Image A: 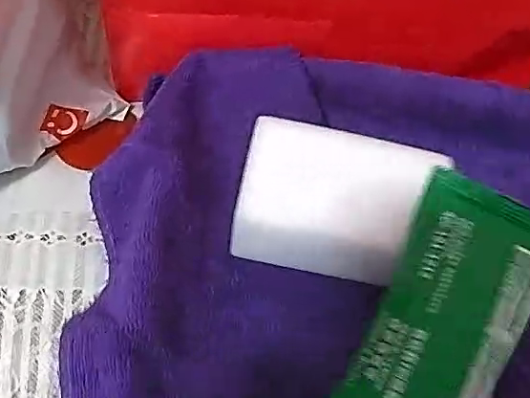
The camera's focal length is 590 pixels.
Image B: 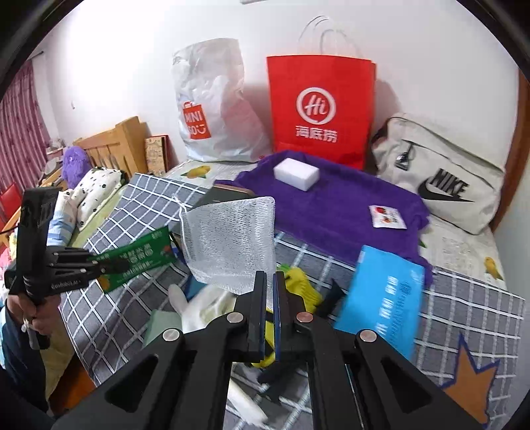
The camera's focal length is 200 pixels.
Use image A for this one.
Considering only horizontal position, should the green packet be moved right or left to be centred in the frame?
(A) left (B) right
A
